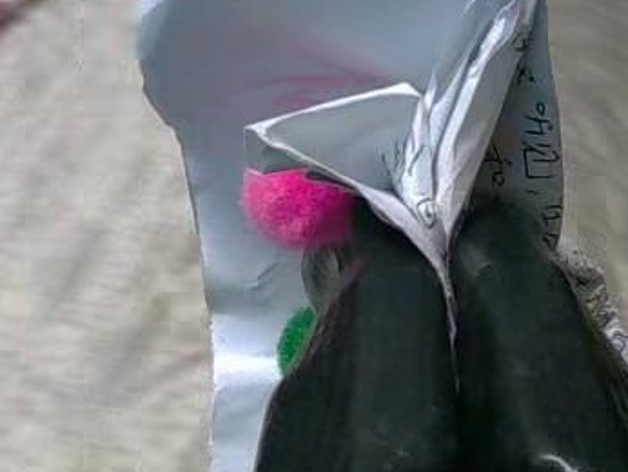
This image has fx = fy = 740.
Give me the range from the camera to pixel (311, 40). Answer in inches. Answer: 4 inches.
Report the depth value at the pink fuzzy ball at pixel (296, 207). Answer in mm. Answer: 104 millimetres.
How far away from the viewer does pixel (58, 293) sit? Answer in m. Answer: 0.60 metres.
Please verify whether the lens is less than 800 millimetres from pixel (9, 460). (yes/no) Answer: Yes.
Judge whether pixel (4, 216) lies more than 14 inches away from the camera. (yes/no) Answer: Yes.
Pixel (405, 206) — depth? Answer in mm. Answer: 83 millimetres.
